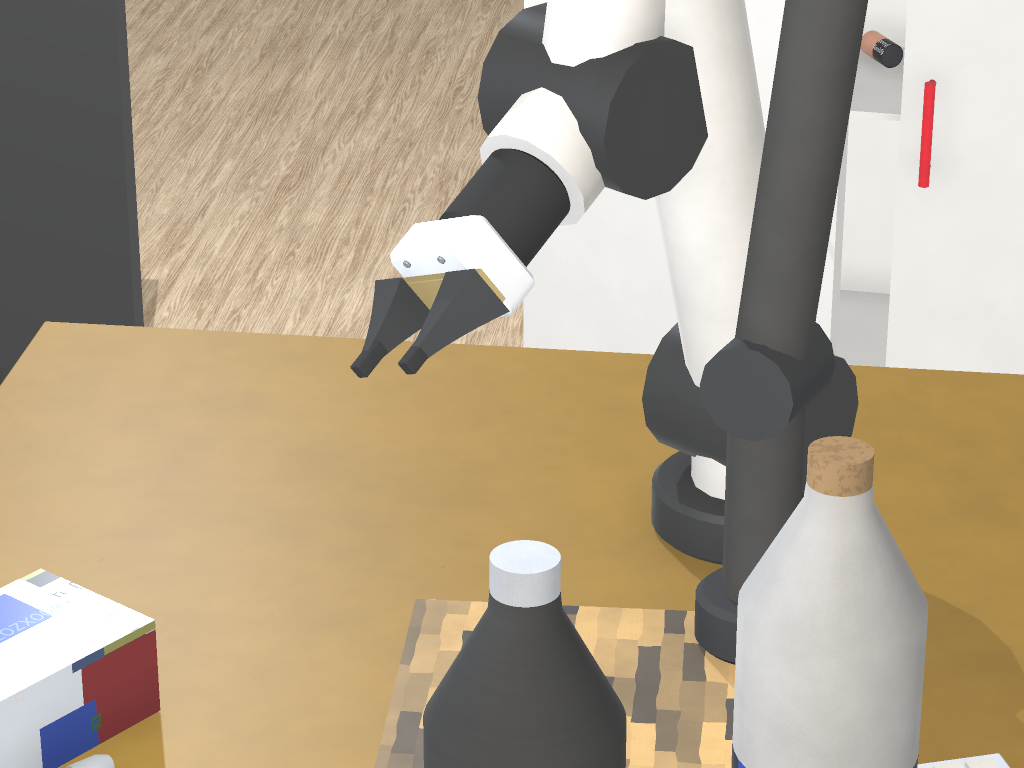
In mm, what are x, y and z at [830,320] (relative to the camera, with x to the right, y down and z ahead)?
(309, -62, 2784)

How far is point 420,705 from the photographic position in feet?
5.554

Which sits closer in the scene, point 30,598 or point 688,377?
point 30,598

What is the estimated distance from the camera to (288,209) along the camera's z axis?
13.806ft

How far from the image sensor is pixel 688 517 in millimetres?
1847

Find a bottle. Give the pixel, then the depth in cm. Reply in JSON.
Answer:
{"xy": [831, 631], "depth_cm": 129.1}

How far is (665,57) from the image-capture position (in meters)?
1.656

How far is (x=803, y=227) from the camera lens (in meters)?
1.620

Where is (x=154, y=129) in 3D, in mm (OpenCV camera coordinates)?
(-564, -401, 4522)

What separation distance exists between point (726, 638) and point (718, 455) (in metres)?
0.154

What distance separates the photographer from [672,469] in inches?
74.74

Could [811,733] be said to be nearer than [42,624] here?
Yes

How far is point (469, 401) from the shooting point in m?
2.077

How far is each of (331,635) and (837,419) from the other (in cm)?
35.7

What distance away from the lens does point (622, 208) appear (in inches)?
114.07

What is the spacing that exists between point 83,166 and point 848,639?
7.656 ft

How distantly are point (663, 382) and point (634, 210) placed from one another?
3.449 feet

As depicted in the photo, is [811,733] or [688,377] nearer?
[811,733]
